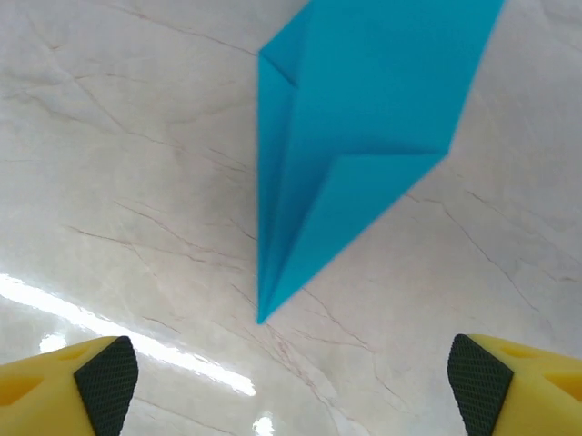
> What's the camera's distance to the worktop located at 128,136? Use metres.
Roughly 0.16 meters from the viewpoint.
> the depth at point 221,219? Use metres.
That's 0.17 meters.
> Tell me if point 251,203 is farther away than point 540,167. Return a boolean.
False
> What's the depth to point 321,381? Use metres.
Somewhere near 0.19 meters.
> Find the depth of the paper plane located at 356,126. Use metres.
Roughly 0.16 meters.
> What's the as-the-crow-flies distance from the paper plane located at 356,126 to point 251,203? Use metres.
roughly 0.06 meters
